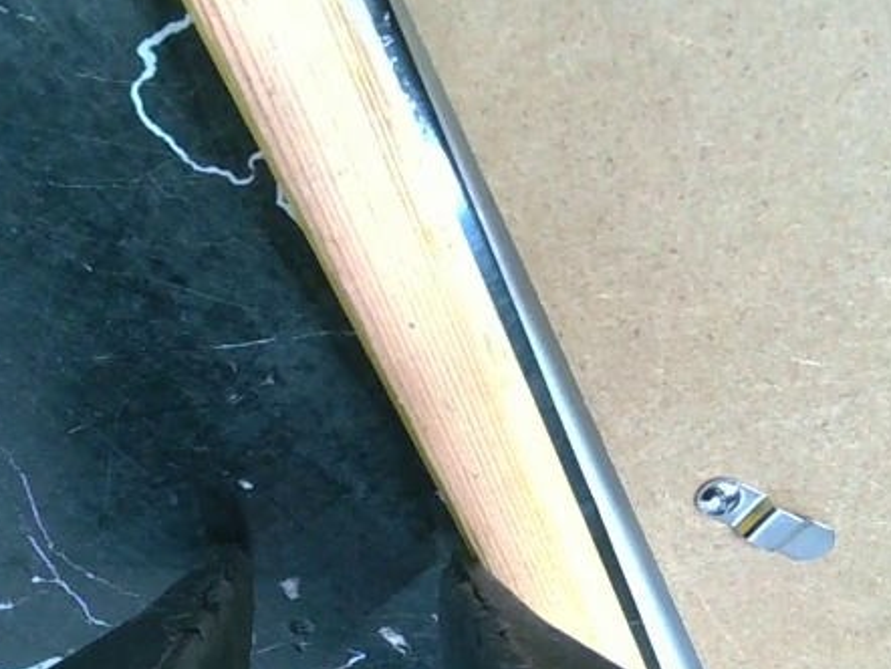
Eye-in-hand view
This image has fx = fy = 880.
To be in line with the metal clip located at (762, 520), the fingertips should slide 8.1 centimeters to the right.
